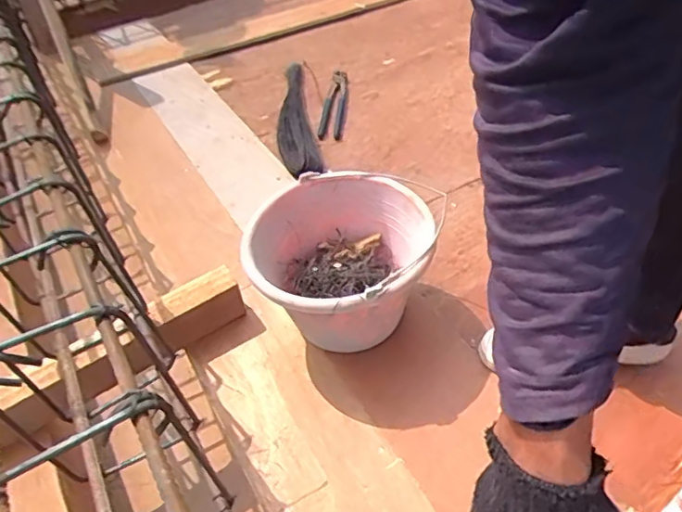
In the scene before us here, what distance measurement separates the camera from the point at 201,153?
119.0cm

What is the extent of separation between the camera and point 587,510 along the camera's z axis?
283 mm

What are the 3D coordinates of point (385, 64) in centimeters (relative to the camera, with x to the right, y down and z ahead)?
(11.0, -47.0, 141.3)

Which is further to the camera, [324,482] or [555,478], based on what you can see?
[324,482]

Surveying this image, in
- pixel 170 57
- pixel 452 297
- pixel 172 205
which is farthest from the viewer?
pixel 170 57

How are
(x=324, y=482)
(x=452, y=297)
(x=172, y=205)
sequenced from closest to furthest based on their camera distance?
(x=324, y=482)
(x=452, y=297)
(x=172, y=205)

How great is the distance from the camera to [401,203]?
2.641 feet

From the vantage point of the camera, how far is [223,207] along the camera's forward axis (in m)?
1.081

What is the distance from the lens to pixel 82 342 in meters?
0.808

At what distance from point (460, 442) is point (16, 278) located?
0.611 meters

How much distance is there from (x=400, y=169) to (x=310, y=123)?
0.245 meters

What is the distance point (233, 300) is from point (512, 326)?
0.616 m

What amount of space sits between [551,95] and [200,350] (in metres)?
0.689

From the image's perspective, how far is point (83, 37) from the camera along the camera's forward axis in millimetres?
1913

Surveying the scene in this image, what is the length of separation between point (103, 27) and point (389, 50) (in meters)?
1.087

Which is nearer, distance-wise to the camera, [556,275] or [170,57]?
[556,275]

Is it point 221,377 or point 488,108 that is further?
point 221,377

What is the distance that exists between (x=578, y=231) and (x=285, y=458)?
55.2cm

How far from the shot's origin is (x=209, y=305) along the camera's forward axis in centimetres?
84.2

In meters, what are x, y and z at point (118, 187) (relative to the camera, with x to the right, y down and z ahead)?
(-0.447, -0.137, 1.154)

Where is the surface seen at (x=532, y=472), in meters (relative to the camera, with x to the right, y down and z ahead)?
(0.097, 0.110, 0.293)

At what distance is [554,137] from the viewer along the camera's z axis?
0.886ft

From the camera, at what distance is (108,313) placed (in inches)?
19.54
